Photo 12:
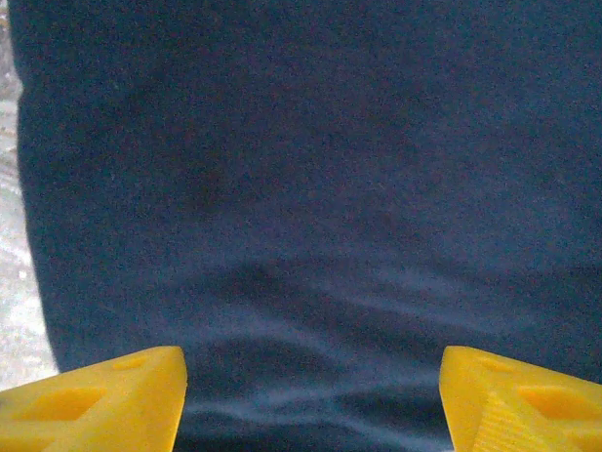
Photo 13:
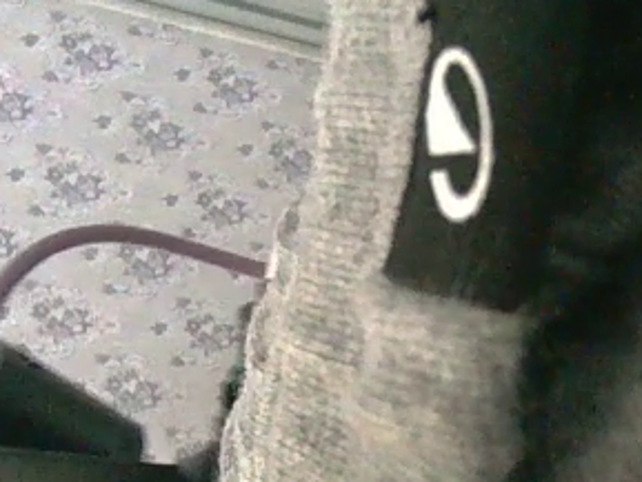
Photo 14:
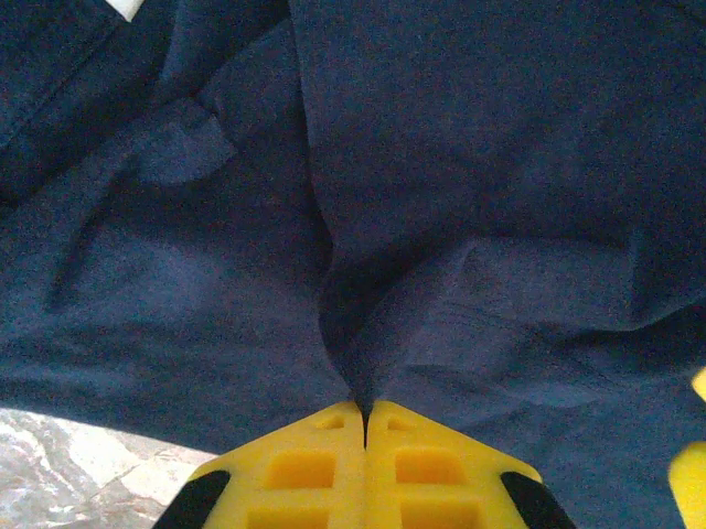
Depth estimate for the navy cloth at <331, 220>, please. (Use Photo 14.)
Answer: Maybe 130mm.
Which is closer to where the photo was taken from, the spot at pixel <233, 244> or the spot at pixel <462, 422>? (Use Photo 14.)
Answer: The spot at pixel <233, 244> sits closer.
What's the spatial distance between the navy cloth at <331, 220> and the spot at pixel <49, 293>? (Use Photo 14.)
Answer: About 76mm.
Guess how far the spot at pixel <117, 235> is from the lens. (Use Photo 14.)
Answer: About 110mm.
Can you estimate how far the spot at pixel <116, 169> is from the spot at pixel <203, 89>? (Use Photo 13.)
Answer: About 110mm.
